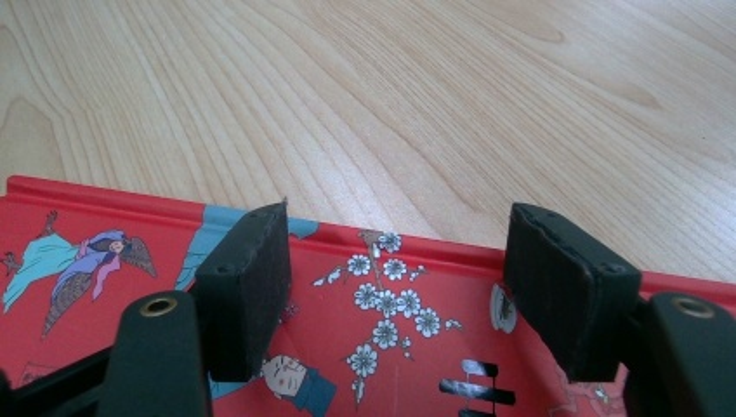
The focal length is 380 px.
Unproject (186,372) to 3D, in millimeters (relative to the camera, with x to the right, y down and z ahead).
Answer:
(-24, 22, 50)

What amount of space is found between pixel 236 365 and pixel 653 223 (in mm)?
135

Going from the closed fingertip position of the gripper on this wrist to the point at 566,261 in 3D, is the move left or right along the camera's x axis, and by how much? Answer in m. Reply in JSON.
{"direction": "right", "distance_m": 0.028}

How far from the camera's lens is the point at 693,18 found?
18.3 cm

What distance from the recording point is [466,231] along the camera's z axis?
0.125 m

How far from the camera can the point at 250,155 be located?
14.2 centimetres

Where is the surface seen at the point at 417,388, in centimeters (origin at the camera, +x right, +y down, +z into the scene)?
(1.2, 4.4, 9.1)

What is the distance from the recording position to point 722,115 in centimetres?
15.0

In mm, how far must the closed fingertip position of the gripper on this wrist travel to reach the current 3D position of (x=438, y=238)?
19

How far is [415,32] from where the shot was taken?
7.06 inches

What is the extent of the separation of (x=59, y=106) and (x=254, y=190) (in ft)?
0.323

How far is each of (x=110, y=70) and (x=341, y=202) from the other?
0.128m

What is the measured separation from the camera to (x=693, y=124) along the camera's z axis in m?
0.149

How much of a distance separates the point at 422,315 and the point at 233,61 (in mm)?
140

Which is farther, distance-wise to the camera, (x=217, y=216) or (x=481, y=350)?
(x=217, y=216)

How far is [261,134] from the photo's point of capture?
0.148 m

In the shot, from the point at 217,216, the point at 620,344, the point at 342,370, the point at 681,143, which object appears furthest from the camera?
the point at 681,143

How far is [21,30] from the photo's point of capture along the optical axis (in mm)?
184

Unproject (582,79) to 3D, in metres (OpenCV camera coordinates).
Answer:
(0.093, -0.056, 0.162)

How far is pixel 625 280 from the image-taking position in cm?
6.2

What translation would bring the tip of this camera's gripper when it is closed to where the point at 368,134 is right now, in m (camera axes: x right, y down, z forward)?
(-0.008, -0.035, 0.035)

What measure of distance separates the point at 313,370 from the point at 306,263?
0.029m

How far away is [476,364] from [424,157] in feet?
0.246

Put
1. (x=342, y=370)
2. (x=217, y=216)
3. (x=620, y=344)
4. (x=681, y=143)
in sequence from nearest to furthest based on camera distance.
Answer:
(x=620, y=344) < (x=342, y=370) < (x=217, y=216) < (x=681, y=143)

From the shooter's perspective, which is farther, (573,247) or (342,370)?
(342,370)

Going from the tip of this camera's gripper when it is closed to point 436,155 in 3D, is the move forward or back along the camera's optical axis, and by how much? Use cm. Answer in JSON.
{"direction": "forward", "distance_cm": 2.9}

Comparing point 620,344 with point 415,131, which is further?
point 415,131
